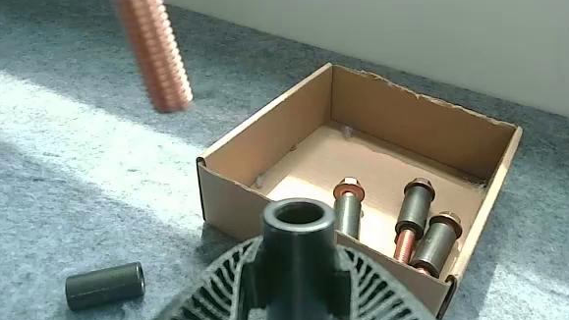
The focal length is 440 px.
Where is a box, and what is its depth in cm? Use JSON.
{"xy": [345, 124], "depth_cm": 37.1}
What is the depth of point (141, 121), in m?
0.357
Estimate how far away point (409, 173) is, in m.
0.331
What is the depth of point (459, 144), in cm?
32.9
